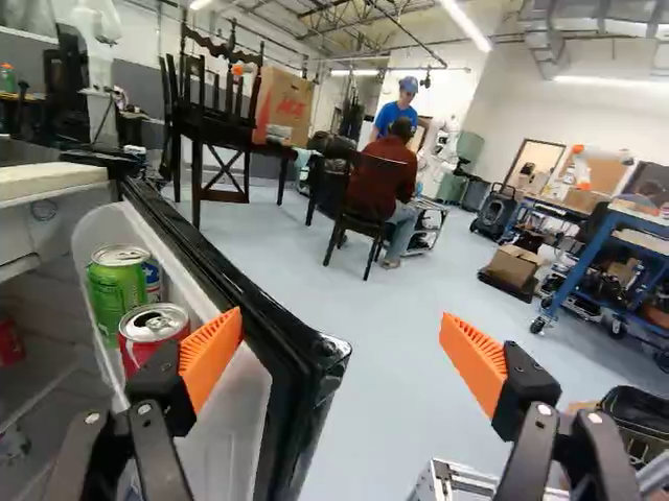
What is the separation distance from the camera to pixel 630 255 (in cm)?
282.1

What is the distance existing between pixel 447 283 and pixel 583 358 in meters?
1.064

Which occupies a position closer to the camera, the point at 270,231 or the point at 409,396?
the point at 409,396

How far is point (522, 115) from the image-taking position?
5784 mm

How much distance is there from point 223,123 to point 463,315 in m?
2.281

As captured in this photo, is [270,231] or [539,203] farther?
[539,203]

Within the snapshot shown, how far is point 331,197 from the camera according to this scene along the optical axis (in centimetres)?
315.8

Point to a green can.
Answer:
[116,297]

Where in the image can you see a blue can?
[153,280]

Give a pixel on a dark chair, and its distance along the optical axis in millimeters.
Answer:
[364, 224], 1898 millimeters

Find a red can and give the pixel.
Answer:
(152, 330)

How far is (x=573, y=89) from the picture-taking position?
16.755 ft

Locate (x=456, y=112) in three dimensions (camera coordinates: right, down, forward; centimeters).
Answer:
(265.8, -355.5, 590.1)

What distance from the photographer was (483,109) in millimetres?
6105

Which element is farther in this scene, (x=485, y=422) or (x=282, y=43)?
(x=282, y=43)

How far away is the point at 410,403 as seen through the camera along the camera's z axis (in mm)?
1093

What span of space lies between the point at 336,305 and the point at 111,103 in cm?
178.3

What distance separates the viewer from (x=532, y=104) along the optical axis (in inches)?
220.80

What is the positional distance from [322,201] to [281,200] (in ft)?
1.801

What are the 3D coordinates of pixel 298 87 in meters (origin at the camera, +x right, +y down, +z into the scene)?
(-0.439, -1.657, 2.355)

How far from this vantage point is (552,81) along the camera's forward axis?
208.32 inches
